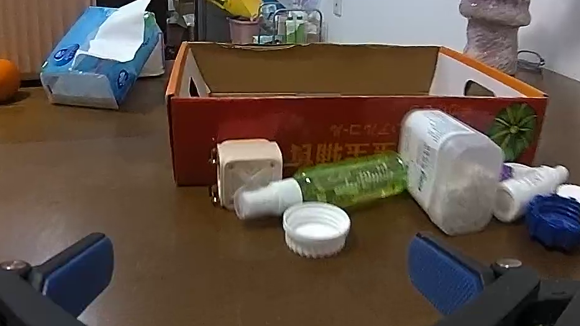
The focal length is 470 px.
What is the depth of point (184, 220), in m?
0.303
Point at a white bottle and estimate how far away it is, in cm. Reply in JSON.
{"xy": [531, 183], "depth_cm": 29.8}
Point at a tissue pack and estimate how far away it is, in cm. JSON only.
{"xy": [76, 79], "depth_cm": 49.6}
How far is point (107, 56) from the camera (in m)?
0.494
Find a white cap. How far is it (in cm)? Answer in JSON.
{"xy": [252, 202], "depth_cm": 28.7}
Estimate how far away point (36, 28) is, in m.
0.579
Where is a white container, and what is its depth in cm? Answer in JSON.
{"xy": [452, 163], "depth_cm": 27.6}
